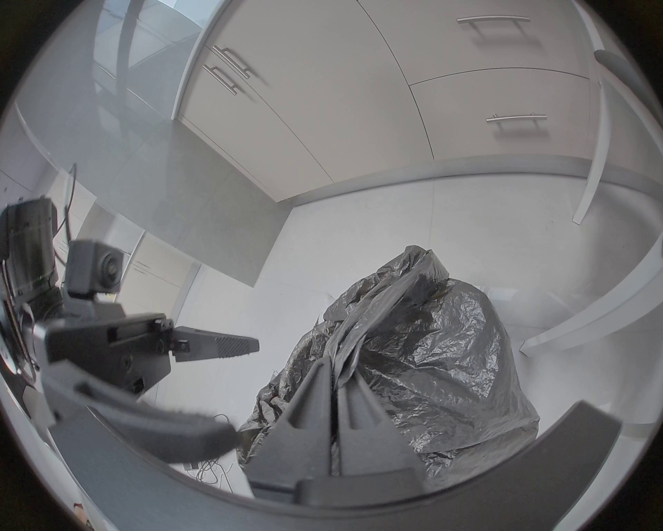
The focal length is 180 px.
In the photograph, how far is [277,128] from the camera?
1.630ft

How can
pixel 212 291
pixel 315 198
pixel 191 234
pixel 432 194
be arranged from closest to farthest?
pixel 432 194
pixel 191 234
pixel 315 198
pixel 212 291

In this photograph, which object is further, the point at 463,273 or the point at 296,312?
the point at 296,312

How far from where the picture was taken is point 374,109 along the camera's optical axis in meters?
0.351

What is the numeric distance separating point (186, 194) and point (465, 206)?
3.343 feet

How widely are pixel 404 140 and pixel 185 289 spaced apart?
2.414 m

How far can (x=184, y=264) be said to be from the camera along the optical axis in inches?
67.26

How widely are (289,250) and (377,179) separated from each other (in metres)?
0.496

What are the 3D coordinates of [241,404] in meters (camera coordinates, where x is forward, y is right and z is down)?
(0.554, -0.359, 0.550)

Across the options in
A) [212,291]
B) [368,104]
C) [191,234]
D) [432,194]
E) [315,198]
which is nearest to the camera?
[368,104]

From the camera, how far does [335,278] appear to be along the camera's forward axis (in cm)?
59.3

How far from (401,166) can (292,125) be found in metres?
0.365

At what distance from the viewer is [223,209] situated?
73.2 centimetres

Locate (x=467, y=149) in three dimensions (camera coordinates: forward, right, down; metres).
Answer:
(0.337, 0.347, -0.296)

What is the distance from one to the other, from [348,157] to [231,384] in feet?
3.306

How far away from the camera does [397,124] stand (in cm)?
36.8

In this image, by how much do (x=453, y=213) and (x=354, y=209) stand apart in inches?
14.81

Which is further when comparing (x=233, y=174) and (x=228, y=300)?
(x=228, y=300)

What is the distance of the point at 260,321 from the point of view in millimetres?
718

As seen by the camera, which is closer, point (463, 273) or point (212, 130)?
point (463, 273)

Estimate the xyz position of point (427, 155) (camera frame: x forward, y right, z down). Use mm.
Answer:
(417, 270, -309)

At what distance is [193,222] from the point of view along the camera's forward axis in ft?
2.087

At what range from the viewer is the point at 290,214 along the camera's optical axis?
1.005m
